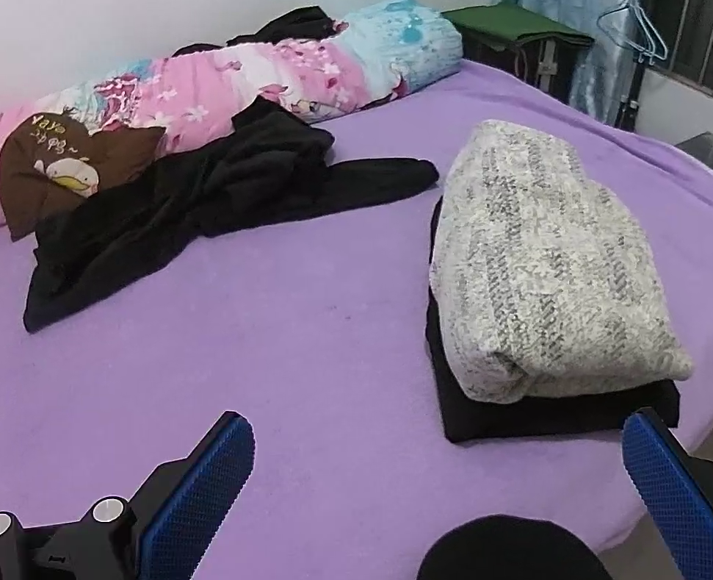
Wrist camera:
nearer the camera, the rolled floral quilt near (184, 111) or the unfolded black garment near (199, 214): unfolded black garment
